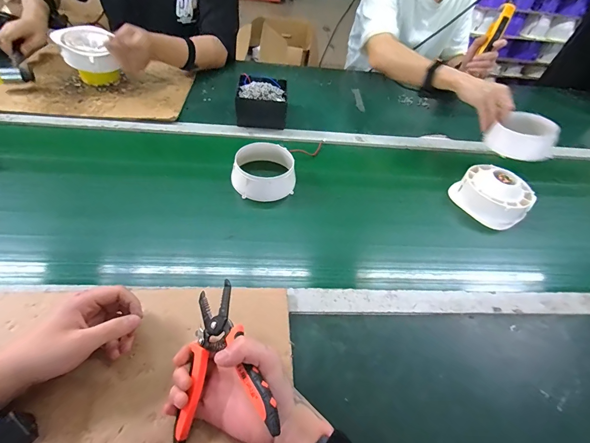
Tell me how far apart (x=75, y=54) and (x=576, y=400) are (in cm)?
112.3

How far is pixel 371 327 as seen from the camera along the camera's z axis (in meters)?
0.444

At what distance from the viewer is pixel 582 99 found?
42.73 inches

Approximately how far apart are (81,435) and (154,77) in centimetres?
84.7

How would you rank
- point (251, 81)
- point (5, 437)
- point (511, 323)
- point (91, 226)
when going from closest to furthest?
point (5, 437) → point (511, 323) → point (91, 226) → point (251, 81)

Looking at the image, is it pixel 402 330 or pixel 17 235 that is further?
pixel 17 235

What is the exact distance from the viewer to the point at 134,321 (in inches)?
14.21

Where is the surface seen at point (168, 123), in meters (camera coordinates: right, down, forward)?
(-0.299, -0.232, 0.744)

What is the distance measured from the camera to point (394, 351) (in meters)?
0.423

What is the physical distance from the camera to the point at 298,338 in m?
0.419

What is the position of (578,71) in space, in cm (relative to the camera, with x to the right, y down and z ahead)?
(98.0, -51.7, 109.3)

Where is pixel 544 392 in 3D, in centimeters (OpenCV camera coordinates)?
(31.7, 21.7, 40.1)

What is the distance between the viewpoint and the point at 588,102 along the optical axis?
1.075 meters

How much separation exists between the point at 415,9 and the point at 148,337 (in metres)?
1.046

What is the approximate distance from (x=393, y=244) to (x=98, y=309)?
0.458 metres

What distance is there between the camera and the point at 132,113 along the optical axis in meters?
0.755

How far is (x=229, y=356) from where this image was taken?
291 millimetres

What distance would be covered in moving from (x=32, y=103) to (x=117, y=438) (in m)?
0.765

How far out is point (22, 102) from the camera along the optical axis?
728 millimetres

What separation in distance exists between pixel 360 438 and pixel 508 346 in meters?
0.253

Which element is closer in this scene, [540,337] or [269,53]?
[540,337]

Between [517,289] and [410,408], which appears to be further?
[517,289]

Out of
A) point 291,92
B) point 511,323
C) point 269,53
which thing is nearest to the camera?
point 511,323
